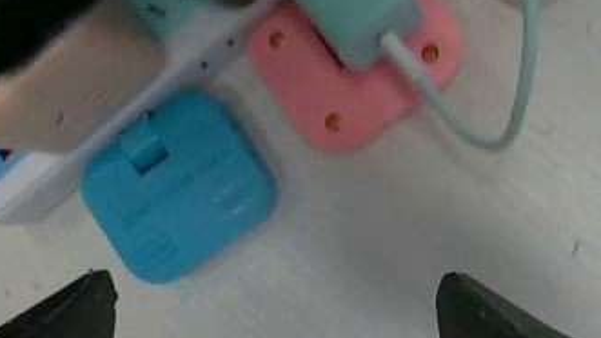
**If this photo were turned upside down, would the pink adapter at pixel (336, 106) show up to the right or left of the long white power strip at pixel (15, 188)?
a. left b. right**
a.

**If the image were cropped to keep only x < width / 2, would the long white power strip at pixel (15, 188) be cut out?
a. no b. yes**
a.

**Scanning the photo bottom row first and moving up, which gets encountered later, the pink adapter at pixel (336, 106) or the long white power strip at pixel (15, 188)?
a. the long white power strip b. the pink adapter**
b.

